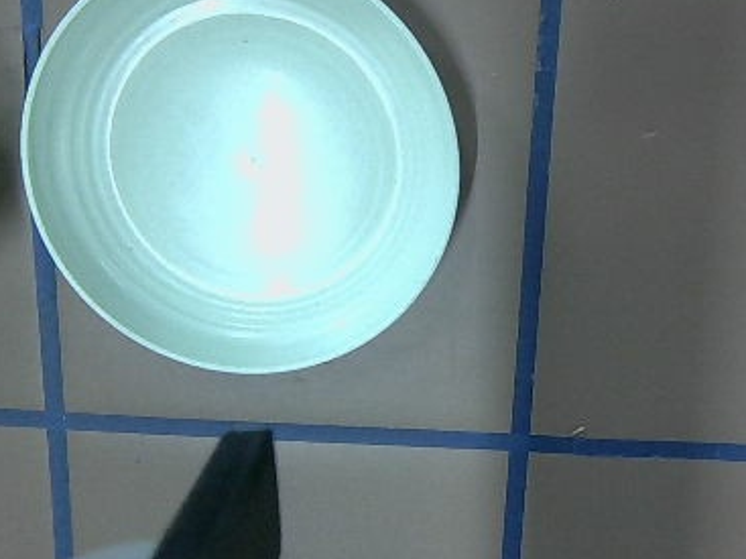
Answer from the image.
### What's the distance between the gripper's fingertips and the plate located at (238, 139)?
321mm

